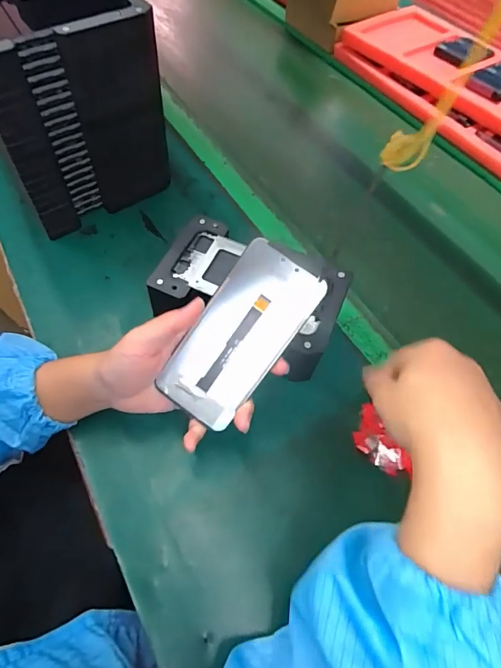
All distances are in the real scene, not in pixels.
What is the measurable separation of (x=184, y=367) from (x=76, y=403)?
0.350 feet

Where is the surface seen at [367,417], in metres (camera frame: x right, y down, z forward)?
(0.117, 0.082, 0.433)

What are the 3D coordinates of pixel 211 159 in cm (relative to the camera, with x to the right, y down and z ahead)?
(-6.2, -27.6, 61.4)

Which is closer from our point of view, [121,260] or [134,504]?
[134,504]

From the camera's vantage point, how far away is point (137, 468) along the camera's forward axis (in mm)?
407

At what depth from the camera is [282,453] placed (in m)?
0.426

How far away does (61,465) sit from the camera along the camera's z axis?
0.506 meters

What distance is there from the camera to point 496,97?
0.675m

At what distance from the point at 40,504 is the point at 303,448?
31.5cm

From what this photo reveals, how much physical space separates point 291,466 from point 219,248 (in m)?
0.235

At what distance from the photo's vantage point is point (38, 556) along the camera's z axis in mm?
457

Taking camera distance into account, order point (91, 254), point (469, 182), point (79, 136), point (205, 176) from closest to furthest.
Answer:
point (79, 136)
point (91, 254)
point (205, 176)
point (469, 182)

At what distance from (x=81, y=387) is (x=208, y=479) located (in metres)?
0.155

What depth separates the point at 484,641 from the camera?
22.2 cm

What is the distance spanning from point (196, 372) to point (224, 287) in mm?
76

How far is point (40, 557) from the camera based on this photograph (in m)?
0.457

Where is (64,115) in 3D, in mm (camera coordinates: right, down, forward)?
(-202, -237, 408)

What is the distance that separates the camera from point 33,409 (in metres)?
0.358

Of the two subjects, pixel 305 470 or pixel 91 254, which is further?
pixel 91 254

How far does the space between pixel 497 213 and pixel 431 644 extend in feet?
1.959

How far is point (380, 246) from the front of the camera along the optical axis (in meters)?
0.627

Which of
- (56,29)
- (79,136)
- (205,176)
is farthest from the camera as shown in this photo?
(205,176)

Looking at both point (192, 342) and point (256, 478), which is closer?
point (192, 342)
